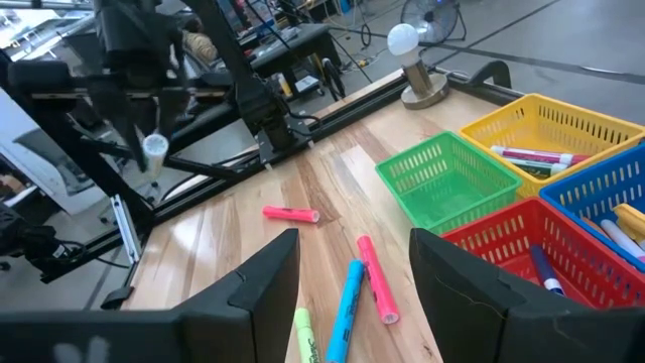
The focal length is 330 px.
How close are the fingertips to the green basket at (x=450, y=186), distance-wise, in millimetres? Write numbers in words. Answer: Three hundred sixty-eight millimetres
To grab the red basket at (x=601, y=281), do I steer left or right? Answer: Right
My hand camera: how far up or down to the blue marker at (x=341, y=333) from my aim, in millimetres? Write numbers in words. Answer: Down one hundred ninety-four millimetres
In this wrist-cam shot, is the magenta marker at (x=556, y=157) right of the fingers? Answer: Yes
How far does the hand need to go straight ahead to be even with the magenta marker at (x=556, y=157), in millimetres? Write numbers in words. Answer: Two hundred sixty-two millimetres
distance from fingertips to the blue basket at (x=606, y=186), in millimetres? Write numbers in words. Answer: Three hundred thirteen millimetres
